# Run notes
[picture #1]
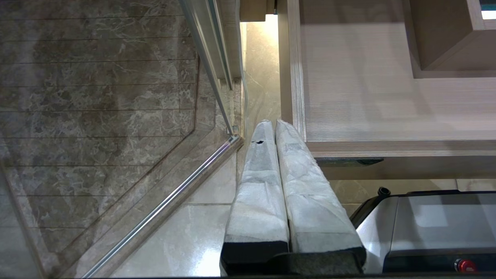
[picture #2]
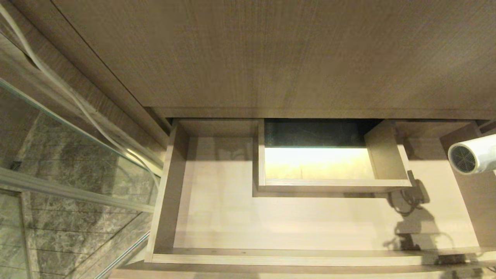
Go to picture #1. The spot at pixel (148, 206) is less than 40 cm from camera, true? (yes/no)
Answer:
No
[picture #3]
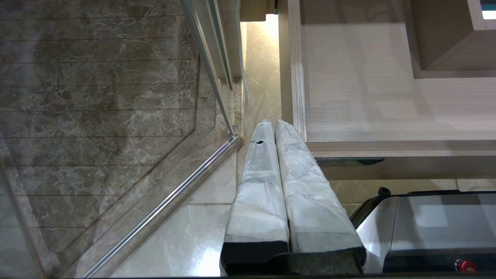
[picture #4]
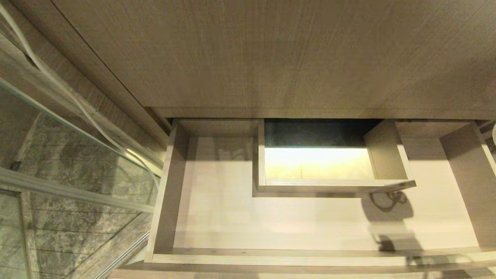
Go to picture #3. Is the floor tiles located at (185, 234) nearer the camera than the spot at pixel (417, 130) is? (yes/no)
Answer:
No
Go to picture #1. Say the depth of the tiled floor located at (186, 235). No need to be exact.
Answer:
Depth: 51 cm.
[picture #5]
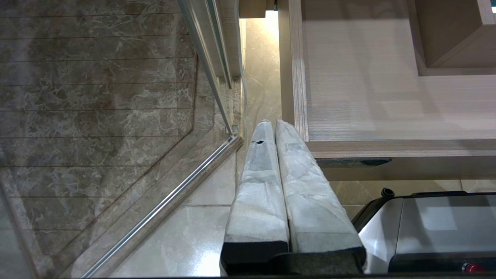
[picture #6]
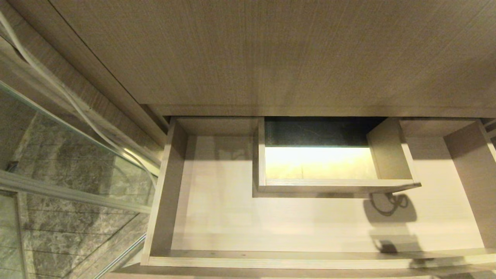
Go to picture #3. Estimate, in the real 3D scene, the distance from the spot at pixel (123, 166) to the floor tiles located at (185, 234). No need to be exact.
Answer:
Estimated: 18 cm.
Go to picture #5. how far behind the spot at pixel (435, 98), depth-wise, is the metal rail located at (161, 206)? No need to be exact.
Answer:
Something like 13 cm.
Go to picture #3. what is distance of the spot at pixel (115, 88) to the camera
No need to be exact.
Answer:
Its depth is about 57 cm.
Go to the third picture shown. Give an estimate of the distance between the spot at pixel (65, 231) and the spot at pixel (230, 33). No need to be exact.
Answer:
roughly 46 cm
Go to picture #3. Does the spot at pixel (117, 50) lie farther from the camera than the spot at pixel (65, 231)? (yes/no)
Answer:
Yes
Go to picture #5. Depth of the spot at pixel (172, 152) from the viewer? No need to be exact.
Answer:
53 cm, roughly.
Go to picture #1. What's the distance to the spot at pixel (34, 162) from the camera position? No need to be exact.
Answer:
Roughly 53 cm.
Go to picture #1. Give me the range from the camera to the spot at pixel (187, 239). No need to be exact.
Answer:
Estimated at 51 cm.
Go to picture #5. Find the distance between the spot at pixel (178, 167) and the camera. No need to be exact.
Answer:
The spot at pixel (178, 167) sits about 52 cm away.
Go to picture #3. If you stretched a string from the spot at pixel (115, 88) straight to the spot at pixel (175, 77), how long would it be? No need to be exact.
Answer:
Roughly 13 cm in a straight line.
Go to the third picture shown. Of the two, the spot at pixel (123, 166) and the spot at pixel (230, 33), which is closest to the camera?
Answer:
The spot at pixel (230, 33), by the look of it.
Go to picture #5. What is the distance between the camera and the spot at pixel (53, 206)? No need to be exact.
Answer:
Its depth is about 50 cm.
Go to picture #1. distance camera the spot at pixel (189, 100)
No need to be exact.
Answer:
The depth is 57 cm.
